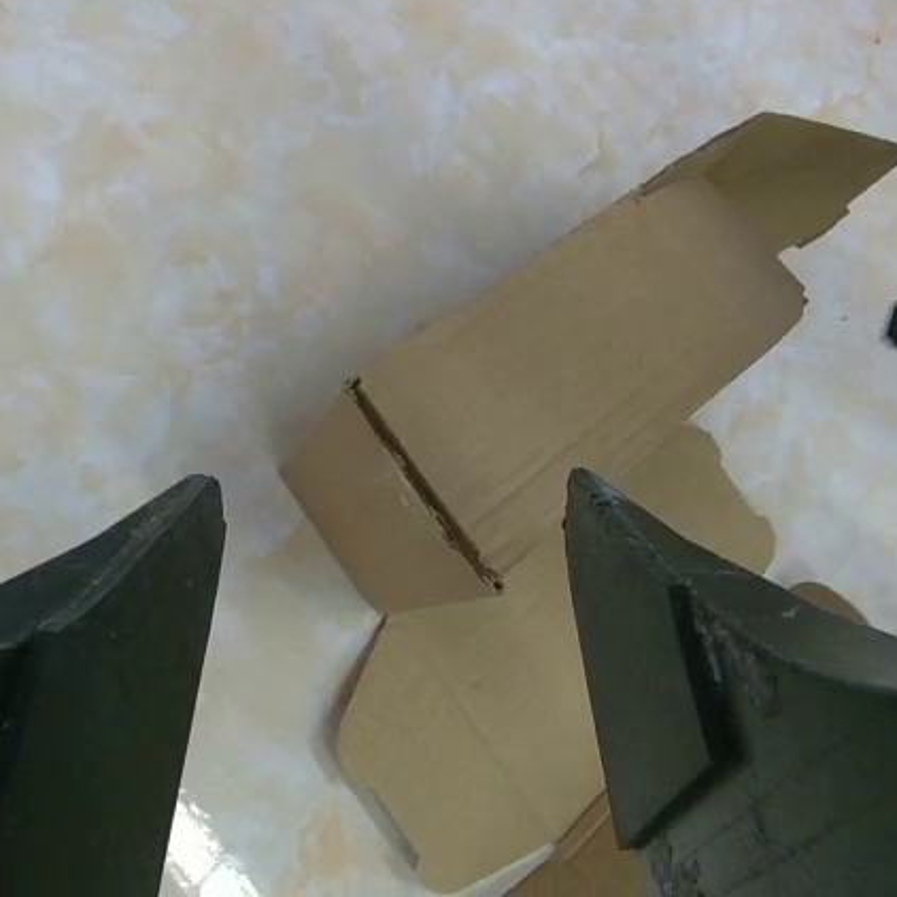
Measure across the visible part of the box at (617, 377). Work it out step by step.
Real size ≈ 25.6 cm
Endpoints: (349, 775), (793, 118)
Size in the image = √((793 − 349)² + (775 − 118)²) = 793 px
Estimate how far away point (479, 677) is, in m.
0.291
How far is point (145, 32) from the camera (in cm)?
31.2
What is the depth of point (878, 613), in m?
0.354
